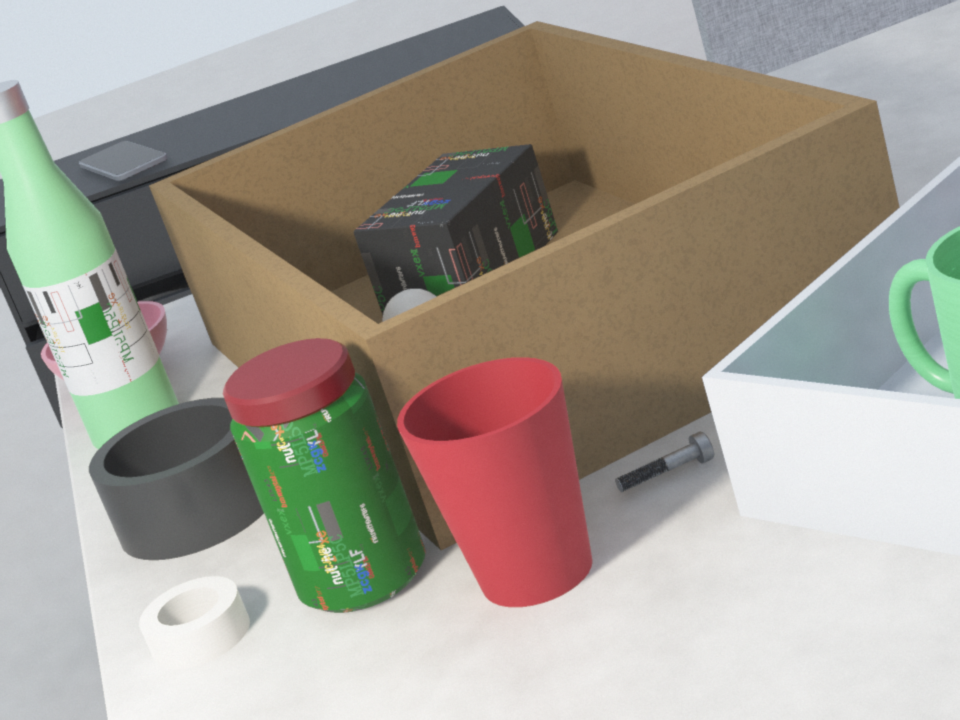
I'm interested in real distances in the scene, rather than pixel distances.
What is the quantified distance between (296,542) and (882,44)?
74.8cm

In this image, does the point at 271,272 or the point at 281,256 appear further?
the point at 281,256

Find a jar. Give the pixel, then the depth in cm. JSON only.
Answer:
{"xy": [324, 475], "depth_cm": 84.8}

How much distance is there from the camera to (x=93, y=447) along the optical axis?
1161 mm

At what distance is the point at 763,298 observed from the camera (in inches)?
37.52

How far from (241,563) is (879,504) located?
345 millimetres

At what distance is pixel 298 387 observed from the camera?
0.835m

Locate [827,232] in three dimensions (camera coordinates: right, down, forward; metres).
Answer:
(0.182, -0.067, 0.959)

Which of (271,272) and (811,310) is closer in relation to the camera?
(811,310)

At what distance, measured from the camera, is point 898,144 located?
3.990 feet

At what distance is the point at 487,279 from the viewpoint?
2.911 feet

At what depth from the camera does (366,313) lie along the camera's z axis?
121.9 cm

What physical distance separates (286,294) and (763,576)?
31.3 cm

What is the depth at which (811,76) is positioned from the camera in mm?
1392

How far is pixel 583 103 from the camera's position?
125.9 centimetres

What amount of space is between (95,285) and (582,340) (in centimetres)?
34.4

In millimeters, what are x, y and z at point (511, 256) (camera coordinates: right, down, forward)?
(21, -67, 1195)

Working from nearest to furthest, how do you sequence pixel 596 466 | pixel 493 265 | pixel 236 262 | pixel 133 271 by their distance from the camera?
pixel 596 466 → pixel 236 262 → pixel 493 265 → pixel 133 271
